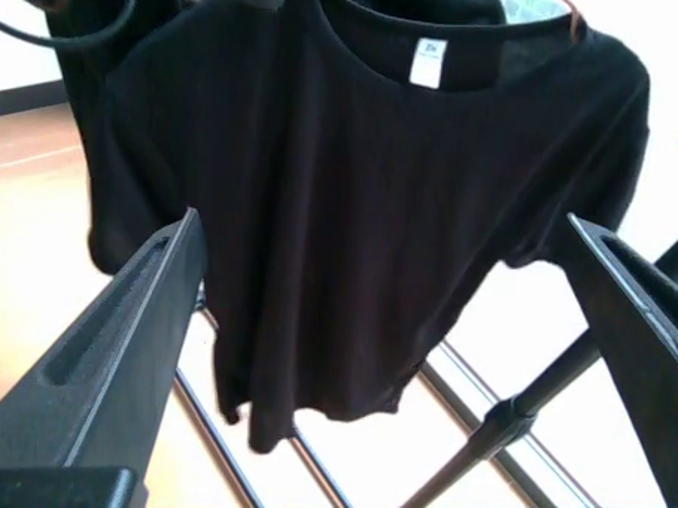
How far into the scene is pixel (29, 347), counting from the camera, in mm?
Looks like 1152 millimetres.

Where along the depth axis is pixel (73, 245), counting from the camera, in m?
The depth is 1.368 metres.

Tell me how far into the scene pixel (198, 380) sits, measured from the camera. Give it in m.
It's roughly 1.223 metres from the lens.

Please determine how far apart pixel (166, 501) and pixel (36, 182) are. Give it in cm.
Estimated: 104.6 centimetres.

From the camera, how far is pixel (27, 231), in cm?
Roughly 136.2 centimetres.

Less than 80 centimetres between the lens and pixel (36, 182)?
no

